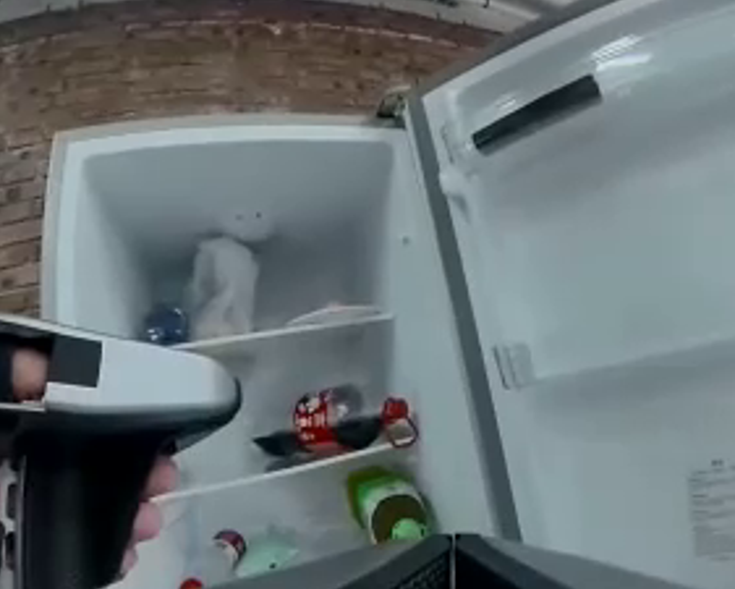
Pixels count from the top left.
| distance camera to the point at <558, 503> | 325 mm. |
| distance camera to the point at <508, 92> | 404 mm. |
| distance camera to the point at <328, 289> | 925 mm. |
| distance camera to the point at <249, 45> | 1268 mm. |
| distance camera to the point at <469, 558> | 85 mm. |
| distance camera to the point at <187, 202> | 603 mm. |
